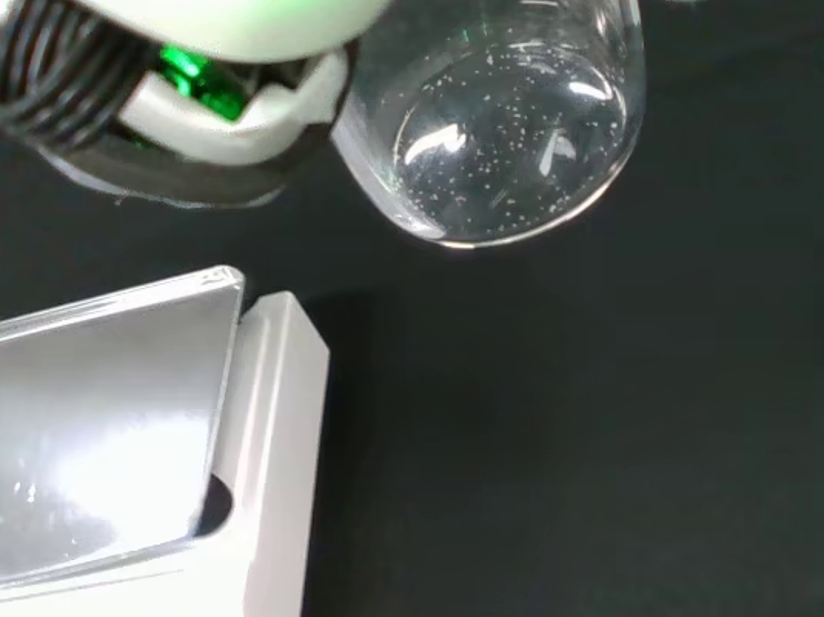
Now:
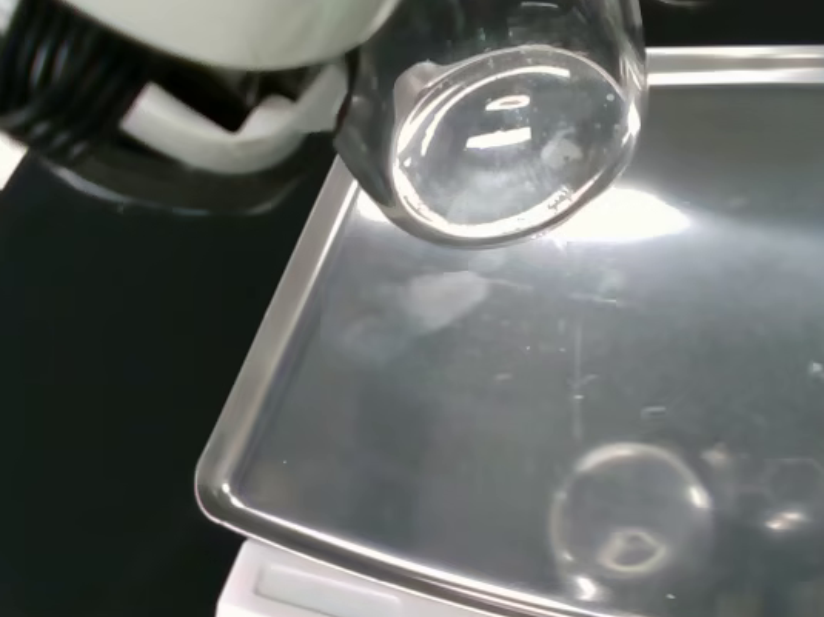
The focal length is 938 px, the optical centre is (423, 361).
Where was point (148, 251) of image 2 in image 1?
out of view
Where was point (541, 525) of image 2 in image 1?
[9, 546]
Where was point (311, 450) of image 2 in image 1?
out of view
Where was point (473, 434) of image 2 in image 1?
out of view
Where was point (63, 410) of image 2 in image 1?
out of view
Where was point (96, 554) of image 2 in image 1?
out of view
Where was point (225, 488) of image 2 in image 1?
out of view
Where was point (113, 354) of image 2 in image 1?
out of view
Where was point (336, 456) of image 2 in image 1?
out of view
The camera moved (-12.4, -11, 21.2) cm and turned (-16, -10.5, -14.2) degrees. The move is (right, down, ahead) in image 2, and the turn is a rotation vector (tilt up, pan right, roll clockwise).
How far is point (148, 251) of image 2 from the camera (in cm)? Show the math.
Same point in image 1: out of view, so can't triangulate
Depth ≈ 41.0 cm
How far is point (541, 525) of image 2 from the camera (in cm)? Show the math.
Same point in image 1: (9, 546)
Lens distortion: small
Without the rotation = (9, 546) rotated by (16, 10.5, 14.2) degrees = (202, 200)
Parallax in x = 202 − 541 = -339 px
Pixels from centre = 202 − 423 = -221 px
Depth = (focal length × move right − pixels from centre × move ahead) / parallax = (938 × (-12.4) − (-221) × 21.2) / (-339) = (-11631.2 − (-4685.2)) / (-339) = -6946 / (-339) = 20.5 cm
